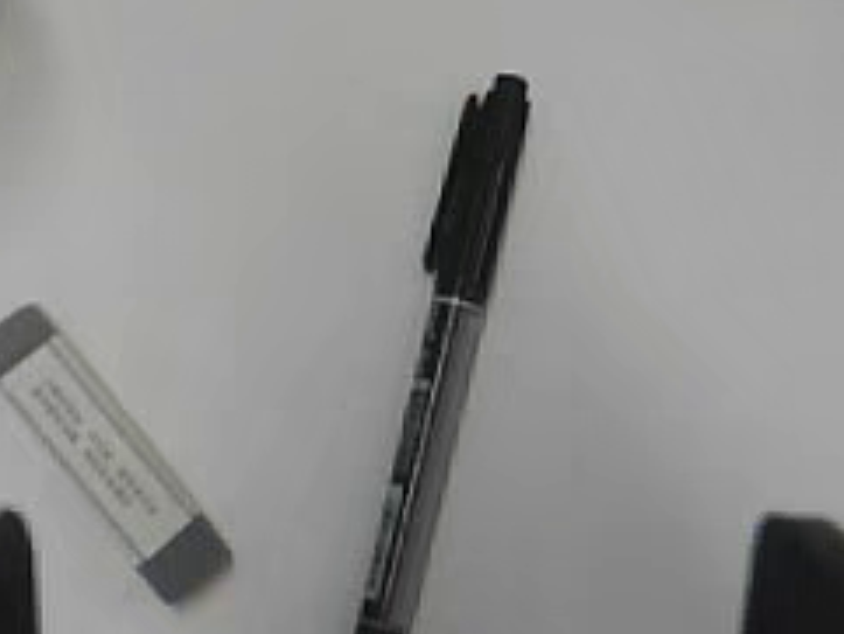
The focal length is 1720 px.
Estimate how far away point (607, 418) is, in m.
0.341
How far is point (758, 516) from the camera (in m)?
0.336
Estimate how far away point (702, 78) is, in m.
0.362
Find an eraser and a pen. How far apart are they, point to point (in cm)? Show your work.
Eraser: pixel (33, 362), depth ≈ 33.5 cm
Pen: pixel (492, 138), depth ≈ 34.9 cm
Difference across the image ≈ 10.1 cm
Depth difference = 34.9 − 33.5 = 1.4 cm
Total distance = √(difference across the image² + depth difference²) = √(10.1² + 1.4²) = 10.2 cm
